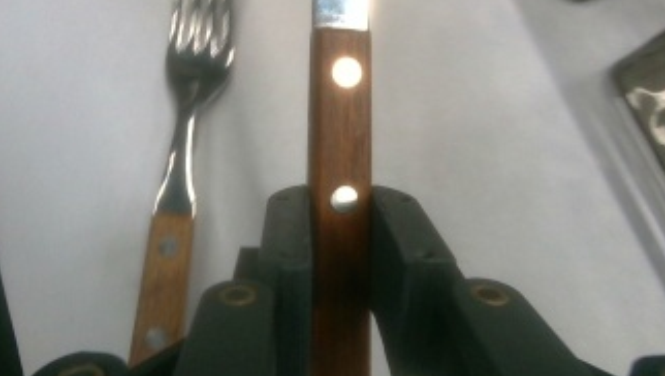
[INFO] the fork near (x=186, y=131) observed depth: 0.16 meters
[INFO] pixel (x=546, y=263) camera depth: 0.17 meters
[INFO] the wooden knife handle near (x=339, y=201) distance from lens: 0.09 meters
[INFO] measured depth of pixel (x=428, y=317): 0.07 meters
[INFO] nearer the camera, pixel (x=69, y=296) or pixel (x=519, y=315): pixel (x=519, y=315)
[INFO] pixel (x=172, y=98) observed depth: 0.16 meters
